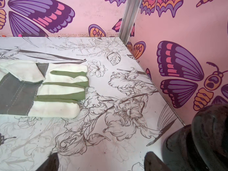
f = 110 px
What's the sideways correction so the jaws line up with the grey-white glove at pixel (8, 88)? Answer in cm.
18.6 cm left.
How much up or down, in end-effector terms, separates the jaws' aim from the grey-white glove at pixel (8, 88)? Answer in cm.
0.5 cm up.
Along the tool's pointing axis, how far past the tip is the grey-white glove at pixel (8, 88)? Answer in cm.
13.3 cm.
